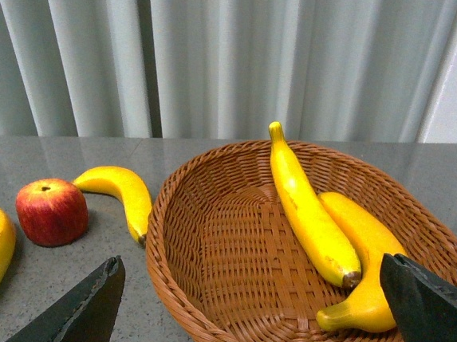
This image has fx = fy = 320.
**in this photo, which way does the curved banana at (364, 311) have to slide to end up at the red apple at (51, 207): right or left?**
Left.

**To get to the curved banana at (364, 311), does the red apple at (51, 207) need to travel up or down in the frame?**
Down.

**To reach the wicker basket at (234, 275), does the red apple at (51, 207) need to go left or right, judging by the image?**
Right.

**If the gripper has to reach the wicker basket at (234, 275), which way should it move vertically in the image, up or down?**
Down.

